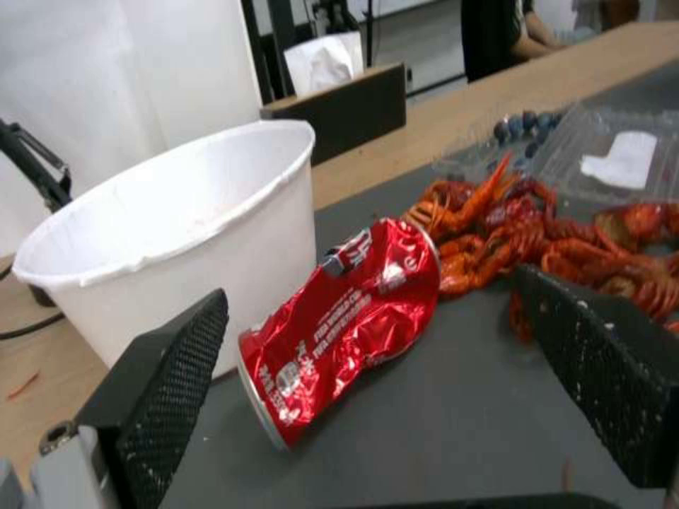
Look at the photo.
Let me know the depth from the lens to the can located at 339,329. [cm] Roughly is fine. Approx. 19 centimetres
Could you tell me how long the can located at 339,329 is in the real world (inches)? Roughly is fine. Approx. 5 inches
